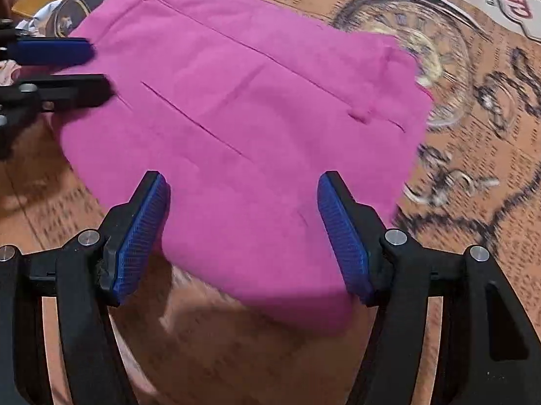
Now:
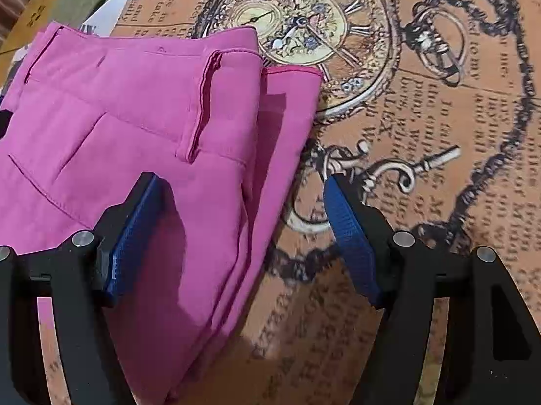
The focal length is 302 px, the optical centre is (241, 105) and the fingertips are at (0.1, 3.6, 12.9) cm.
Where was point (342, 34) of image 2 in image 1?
[438, 74]
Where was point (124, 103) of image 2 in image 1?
[293, 60]
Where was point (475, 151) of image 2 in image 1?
[507, 186]
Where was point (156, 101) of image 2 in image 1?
[328, 68]
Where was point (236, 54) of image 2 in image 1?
[405, 55]
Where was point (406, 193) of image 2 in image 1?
[469, 197]
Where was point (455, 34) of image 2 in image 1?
[507, 105]
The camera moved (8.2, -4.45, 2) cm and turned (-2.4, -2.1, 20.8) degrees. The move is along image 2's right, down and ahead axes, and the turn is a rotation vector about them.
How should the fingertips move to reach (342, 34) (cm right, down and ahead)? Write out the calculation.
Same point in image 1: (438, 74)
Lens distortion: too large to triangulate
Estimated depth ≈ 17.5 cm
Right of the camera ≈ 6.3 cm
Down from the camera ≈ -4.4 cm
From the fingertips = (right, down, depth) − fingertips = (6.3, -4.4, 17.5) − (0.1, 3.6, 12.9) = (6.2, -8.0, 4.6) cm
Between the fingers? no
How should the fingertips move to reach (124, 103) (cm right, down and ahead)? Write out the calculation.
Same point in image 1: (293, 60)
Lens distortion: small
Without the rotation = (293, 60) rotated by (2.4, 2.1, -20.8) degrees = (283, 29)
Shift in x = 283 − 124 = 159 px
Pixels from centre = 283 − 241 = 42 px
Depth = (focal length × move right − pixels from centre × move ahead) ÷ shift = (302 × 8.2 − 42 × 2) ÷ 159 = (2476.4 − 84) ÷ 159 = 2392.4 ÷ 159 = 15.0 cm
Right of the camera ≈ -6.2 cm
Down from the camera ≈ -0.1 cm
From the fingertips = (right, down, depth) − fingertips = (-6.2, -0.1, 15.0) − (0.1, 3.6, 12.9) = (-6.3, -3.7, 2.1) cm
Between the fingers? no
